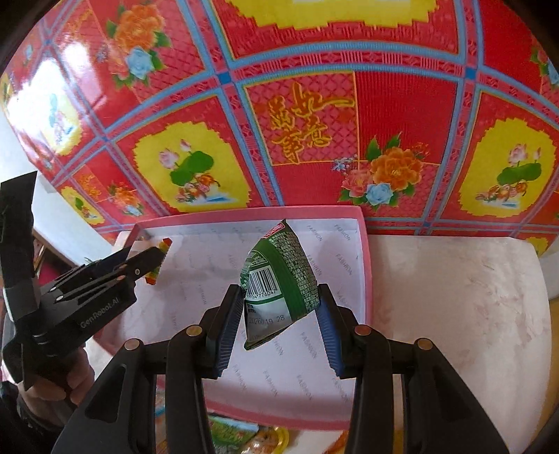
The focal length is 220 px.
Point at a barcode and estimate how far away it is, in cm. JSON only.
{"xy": [263, 282], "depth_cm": 10.3}
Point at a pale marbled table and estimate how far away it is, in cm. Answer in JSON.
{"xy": [454, 297], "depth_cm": 13.4}
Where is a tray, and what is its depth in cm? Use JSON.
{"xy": [245, 214], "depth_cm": 20.8}
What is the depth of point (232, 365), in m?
0.152
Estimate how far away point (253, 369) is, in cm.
14.7
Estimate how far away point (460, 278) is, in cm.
14.0
